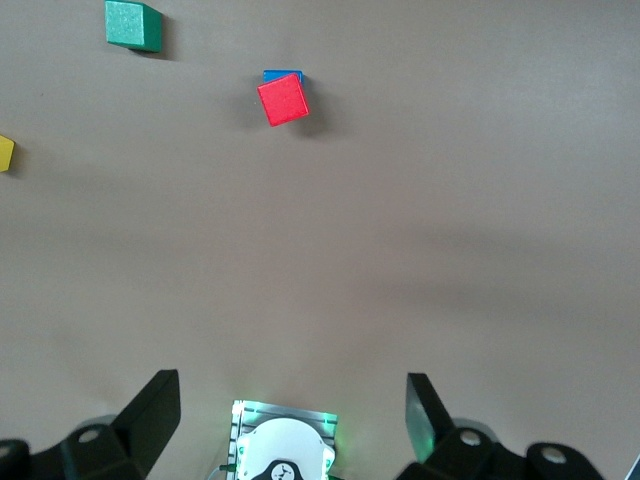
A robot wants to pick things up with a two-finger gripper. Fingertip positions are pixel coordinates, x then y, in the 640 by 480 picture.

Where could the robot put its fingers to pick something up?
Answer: [[259, 110], [313, 90]]

